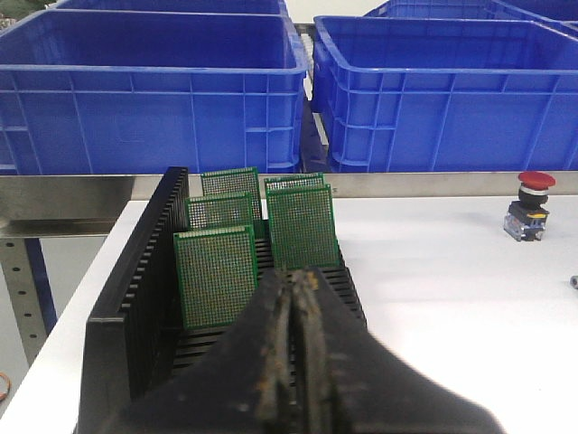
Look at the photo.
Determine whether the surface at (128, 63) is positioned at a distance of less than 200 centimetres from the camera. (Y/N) Y.
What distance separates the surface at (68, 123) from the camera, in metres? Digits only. 0.552
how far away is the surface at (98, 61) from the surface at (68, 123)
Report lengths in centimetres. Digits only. 31.2
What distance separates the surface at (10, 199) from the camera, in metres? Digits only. 0.592
